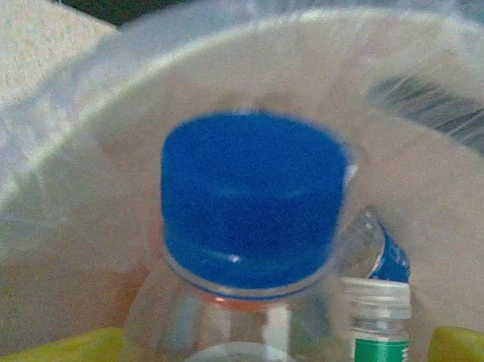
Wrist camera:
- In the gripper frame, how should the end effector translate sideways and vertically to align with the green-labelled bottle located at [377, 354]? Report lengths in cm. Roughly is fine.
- right by 5 cm, then down by 6 cm
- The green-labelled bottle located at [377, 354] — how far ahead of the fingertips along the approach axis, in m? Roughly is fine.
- 0.05 m
